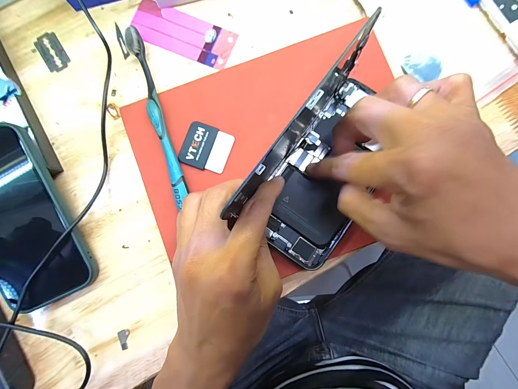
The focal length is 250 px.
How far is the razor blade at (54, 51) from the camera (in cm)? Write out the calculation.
Opposite edges: (41, 35), (62, 70)
Physical size ≈ 4.0 cm
Size in the image = √((62 − 41)² + (70 − 35)²) = 41 px
Depth = focal length × physical size / size in the image = 250 × 4.0 / 41 = 24.4 cm
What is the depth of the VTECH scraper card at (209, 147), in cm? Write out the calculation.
Opposite edges: (184, 139), (228, 156)
Physical size ≈ 4.3 cm
Size in the image = √((228 − 184)² + (156 − 139)²) = 47 px
Depth = focal length × physical size / size in the image = 250 × 4.3 / 47 = 22.9 cm
